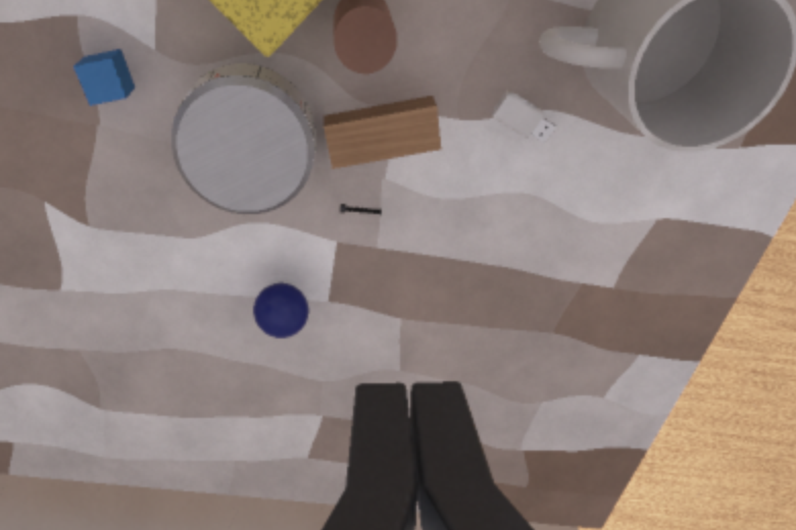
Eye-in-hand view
The along-axis distance from the fingertips to the mug works out to 32.5 cm.
Aligning the TCP with the can at (243, 139) requires a shift to the left.
The gap between the jaw tips and the cylinder at (364, 31) is about 27.5 cm.
